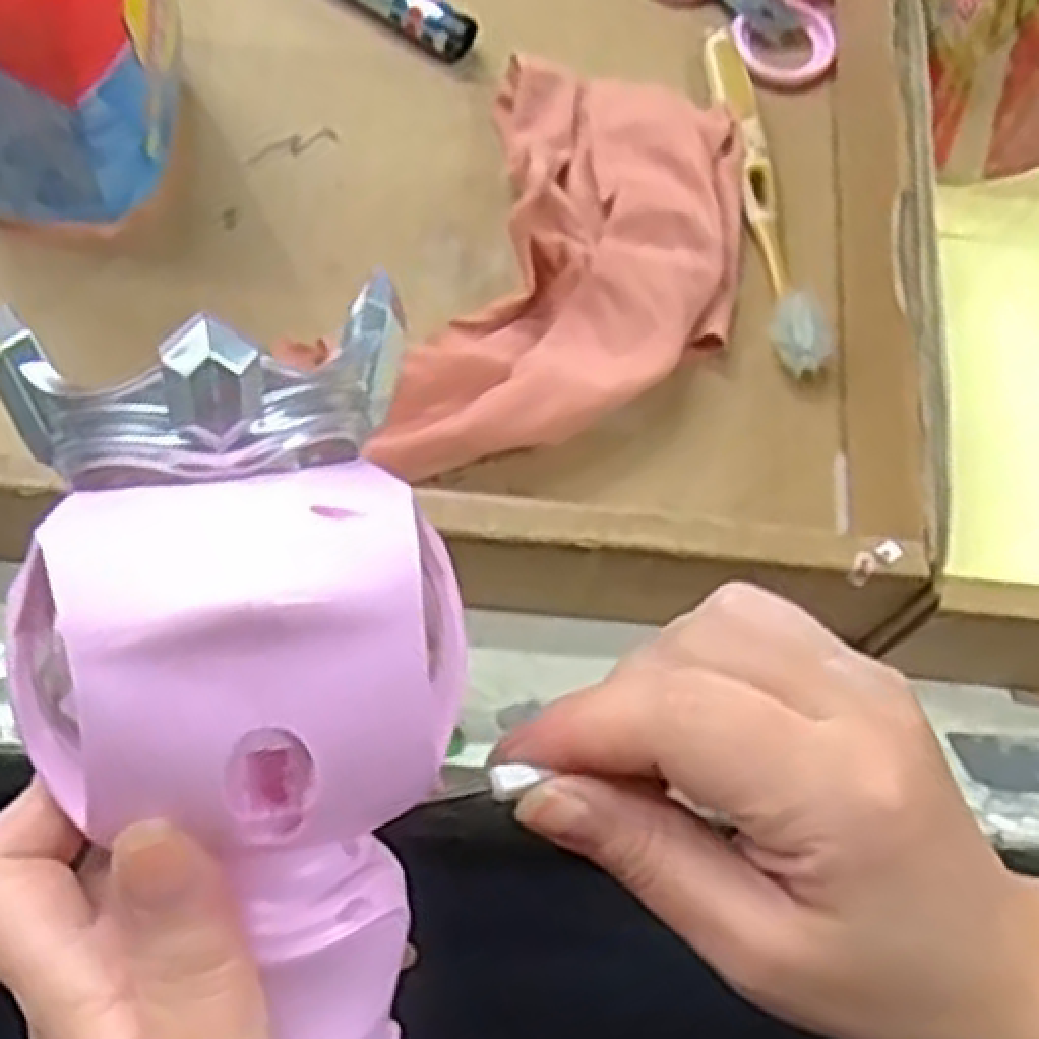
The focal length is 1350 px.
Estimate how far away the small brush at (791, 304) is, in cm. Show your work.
Edges: (714, 30), (812, 381)
Real span across the line of sight ≈ 12.4 cm
Apparent span = √((812 - 714)² + (381 - 30)²) = 364 px
Distance from the camera = focal length · real span / apparent span = 1350 · 12.4 / 364 = 46.0 cm
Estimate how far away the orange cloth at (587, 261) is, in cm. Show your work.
Edges: (567, 69), (419, 482)
Real span across the line of sight ≈ 14.2 cm
Apparent span = √((567 - 419)² + (482 - 69)²) = 439 px
Distance from the camera = focal length · real span / apparent span = 1350 · 14.2 / 439 = 43.7 cm
